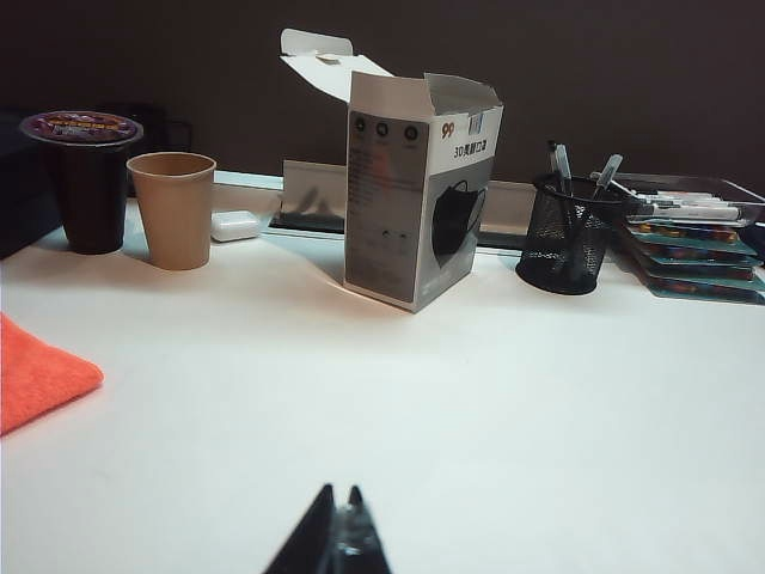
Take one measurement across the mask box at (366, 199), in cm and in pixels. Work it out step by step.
Real span: about 19.3 cm
Opposite edges: (349, 288), (392, 75)
Span in pixels = sqrt((392 - 349)^2 + (288 - 75)^2) = 217 px
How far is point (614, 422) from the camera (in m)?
0.374
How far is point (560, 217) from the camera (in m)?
0.525
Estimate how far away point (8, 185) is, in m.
0.486
